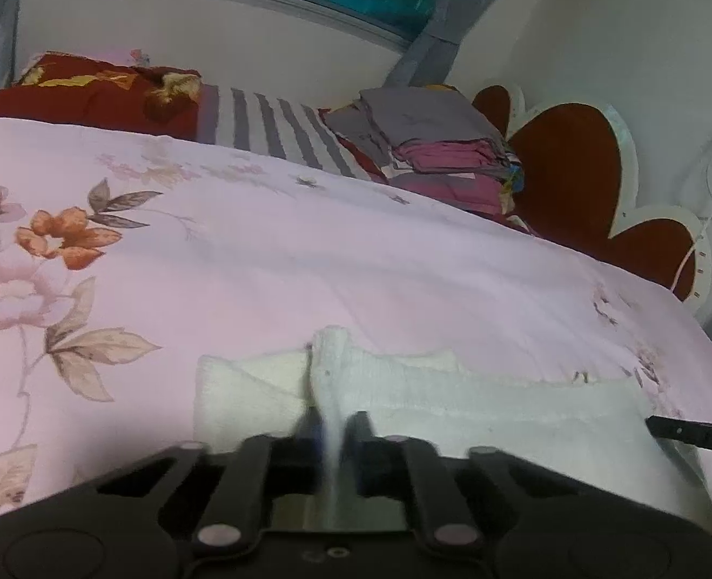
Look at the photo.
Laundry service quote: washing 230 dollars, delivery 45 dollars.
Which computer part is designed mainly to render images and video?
The graphics card (GPU)
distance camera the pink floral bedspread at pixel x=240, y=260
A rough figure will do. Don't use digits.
Two hundred thirteen millimetres.
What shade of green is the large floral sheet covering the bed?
The floral sheet isn't green; it is pale pink.
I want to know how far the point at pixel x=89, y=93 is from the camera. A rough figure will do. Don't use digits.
Seven hundred twenty-two millimetres.
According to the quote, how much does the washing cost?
The washing costs 230 dollars.
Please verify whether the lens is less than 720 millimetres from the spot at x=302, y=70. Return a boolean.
False
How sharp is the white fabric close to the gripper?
Soft and slightly blurry
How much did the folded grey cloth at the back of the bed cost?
I can't tell its price from the photo.
